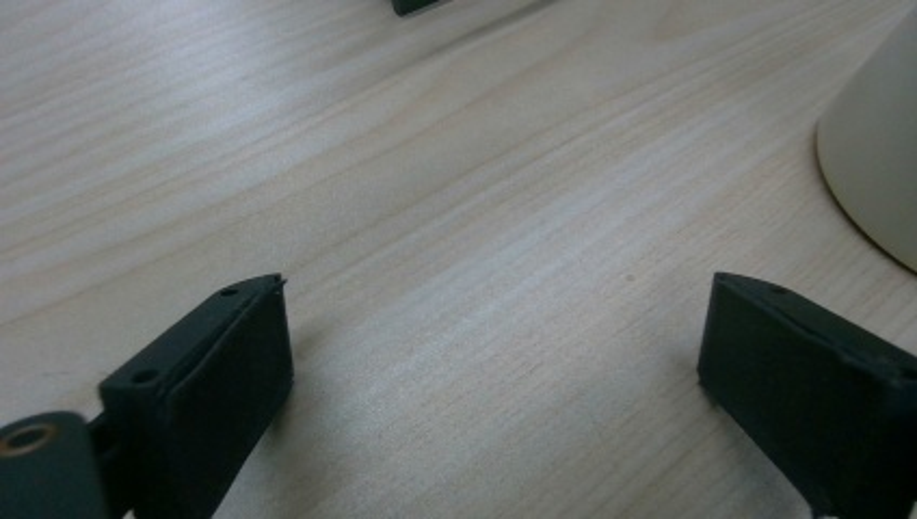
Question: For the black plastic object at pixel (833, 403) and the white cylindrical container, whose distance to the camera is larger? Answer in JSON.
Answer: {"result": "white cylindrical container"}

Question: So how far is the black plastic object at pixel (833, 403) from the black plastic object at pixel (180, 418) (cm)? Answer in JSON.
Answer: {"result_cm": 9.5}

